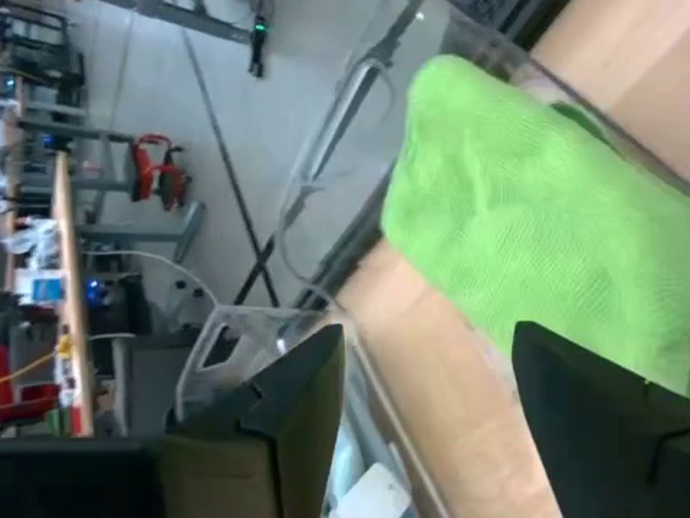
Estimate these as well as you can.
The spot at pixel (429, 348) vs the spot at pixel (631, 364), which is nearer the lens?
spot at pixel (631, 364)
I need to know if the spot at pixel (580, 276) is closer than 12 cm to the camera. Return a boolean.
false
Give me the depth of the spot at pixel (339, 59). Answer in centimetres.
180.4
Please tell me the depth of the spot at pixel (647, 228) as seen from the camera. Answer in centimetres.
14.3
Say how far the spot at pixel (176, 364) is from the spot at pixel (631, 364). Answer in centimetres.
193.0
